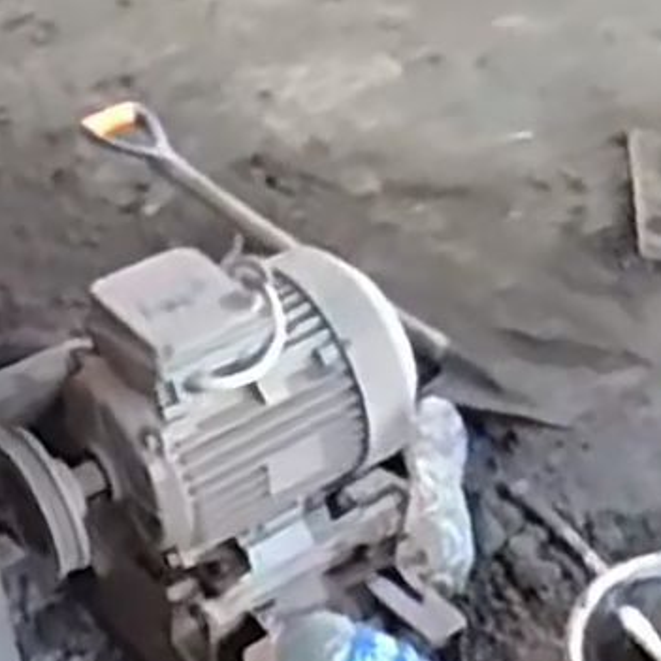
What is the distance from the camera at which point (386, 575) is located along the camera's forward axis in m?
1.422

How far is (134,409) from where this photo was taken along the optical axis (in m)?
1.212

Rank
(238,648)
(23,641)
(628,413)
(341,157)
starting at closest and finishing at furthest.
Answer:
1. (238,648)
2. (23,641)
3. (628,413)
4. (341,157)

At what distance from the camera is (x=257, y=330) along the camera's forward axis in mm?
1177

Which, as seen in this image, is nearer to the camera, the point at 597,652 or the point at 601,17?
the point at 597,652

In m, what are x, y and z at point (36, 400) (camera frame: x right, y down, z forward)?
(-0.333, 0.079, 1.630)

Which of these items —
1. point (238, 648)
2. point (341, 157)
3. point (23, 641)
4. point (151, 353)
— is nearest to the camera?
point (151, 353)

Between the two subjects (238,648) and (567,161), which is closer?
(238,648)

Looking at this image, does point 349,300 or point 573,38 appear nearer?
point 349,300

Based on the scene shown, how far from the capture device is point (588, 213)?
2.025 meters

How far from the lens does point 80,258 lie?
1955 mm

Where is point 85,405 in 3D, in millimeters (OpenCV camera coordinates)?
(-215, 66, 1263)

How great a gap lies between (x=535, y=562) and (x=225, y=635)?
0.460 meters

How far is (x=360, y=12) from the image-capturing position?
8.100 feet

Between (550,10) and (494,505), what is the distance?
1036 mm

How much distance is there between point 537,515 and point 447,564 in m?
0.163

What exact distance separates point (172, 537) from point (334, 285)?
26.5 centimetres

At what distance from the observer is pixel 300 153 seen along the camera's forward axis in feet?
6.890

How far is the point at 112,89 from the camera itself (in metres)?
2.299

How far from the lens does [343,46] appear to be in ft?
8.066

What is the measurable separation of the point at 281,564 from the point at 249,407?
0.175 metres

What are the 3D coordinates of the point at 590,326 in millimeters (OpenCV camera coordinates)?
(349, -5, 1899)

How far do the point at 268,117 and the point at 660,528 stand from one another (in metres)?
0.965
